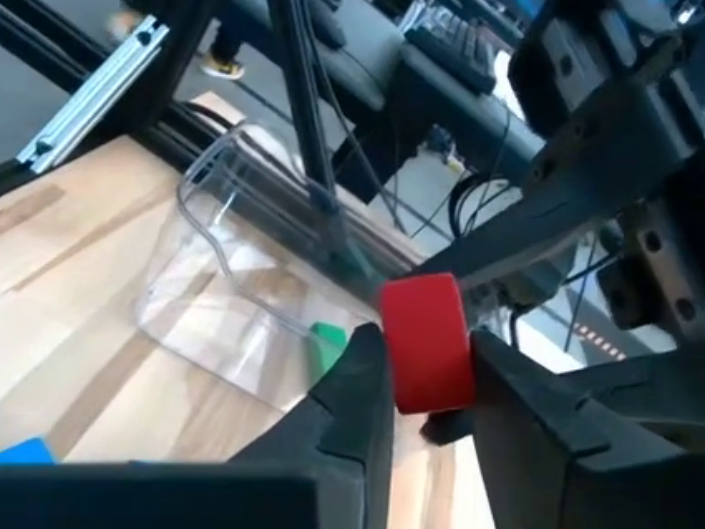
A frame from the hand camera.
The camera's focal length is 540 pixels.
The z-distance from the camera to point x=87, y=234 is 39.1 cm.
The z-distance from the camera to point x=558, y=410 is 6.8 cm.
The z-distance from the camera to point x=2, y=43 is 47.6 cm.
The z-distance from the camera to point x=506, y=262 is 12.9 cm.
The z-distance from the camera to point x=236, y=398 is 36.6 cm.
